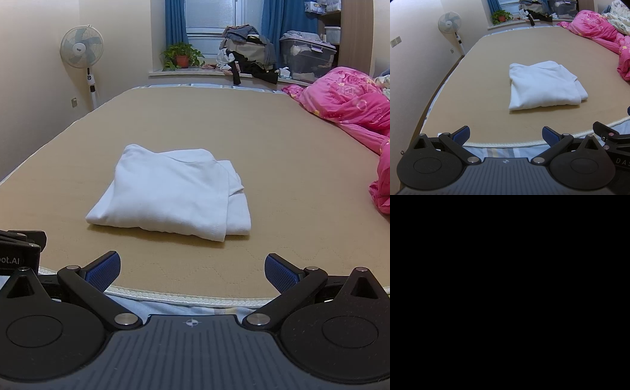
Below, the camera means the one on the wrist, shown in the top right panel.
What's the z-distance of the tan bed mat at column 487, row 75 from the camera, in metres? 0.605 m.
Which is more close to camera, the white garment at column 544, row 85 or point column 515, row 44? The white garment at column 544, row 85.
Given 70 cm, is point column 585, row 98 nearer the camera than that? Yes.
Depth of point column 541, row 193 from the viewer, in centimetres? 3.6 cm.
